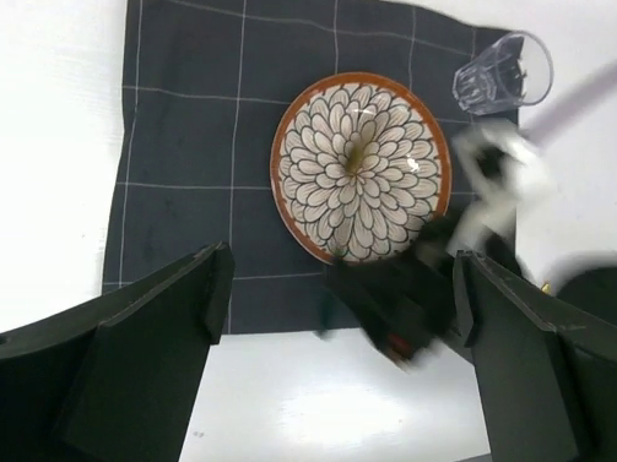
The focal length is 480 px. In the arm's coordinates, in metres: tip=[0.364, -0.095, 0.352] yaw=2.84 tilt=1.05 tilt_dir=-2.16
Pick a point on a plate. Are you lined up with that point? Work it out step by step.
Plate: pixel (360, 167)
Where the gripper would land if lowered straight down: (195, 254)
Error right in the image ≈ 0.167 m
Error up in the image ≈ 0.095 m
Image right, in the arm's axes = (cos(yaw), sin(yaw)) = (cos(2.84), sin(2.84)) = (-0.955, 0.297)
Image up, in the arm's axes = (-sin(yaw), cos(yaw)) = (-0.297, -0.955)
Move = error right * image right + error up * image up = 0.167 * (-0.955, 0.297) + 0.095 * (-0.297, -0.955) = (-0.188, -0.041) m
Target = tip + move = (0.364, -0.095) + (-0.188, -0.041) = (0.176, -0.136) m
Length of the move = sqrt((-0.188)^2 + (-0.041)^2) = 0.192 m
Lined up (within 0.02 m)? 0.192 >= 0.02, so no
